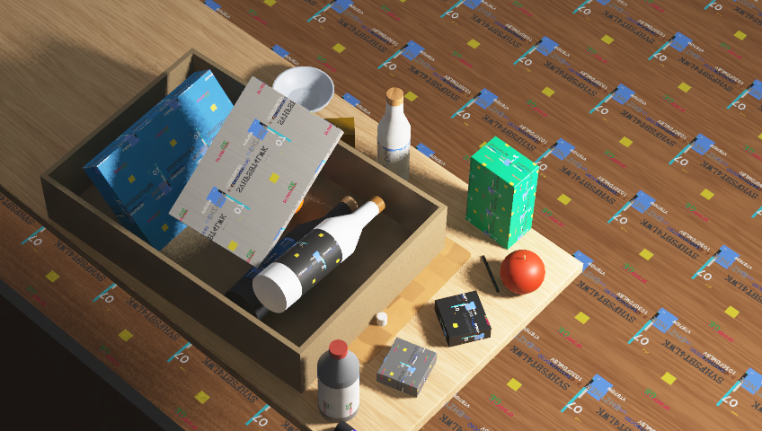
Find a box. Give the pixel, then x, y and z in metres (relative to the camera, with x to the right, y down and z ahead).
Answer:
(406, 367), at (0.043, 0.258, 3.126)

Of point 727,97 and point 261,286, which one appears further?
point 727,97

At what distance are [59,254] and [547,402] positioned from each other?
4.042 feet

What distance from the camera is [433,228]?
10.579 feet

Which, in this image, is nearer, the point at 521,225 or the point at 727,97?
the point at 521,225

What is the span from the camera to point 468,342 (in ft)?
10.472

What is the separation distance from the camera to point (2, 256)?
14.638 feet

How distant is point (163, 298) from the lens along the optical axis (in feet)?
10.637

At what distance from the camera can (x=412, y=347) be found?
10.338 feet

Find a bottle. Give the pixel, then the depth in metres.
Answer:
(313, 258), 3.127 metres

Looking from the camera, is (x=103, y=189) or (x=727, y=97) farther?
(x=727, y=97)

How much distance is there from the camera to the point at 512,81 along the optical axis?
483.6 cm

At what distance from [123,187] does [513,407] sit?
134.3 cm

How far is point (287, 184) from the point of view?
10.290 feet

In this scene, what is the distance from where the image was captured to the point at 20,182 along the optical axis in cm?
339.9

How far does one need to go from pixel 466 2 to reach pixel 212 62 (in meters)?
1.703

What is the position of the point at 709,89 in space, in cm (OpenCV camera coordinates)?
(86.0, -33.1, 482.8)

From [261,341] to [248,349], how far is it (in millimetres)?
65

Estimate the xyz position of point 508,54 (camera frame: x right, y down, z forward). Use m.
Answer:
(0.338, -0.428, 4.896)
